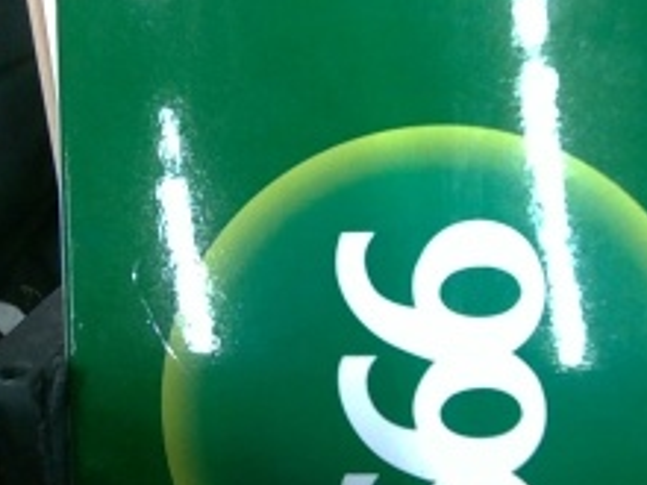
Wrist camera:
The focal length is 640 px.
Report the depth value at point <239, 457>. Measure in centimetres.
6.7 centimetres.

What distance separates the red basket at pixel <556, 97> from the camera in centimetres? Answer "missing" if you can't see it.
missing

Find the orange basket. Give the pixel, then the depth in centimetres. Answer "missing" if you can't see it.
missing

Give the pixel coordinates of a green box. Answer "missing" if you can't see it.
<433, 289>

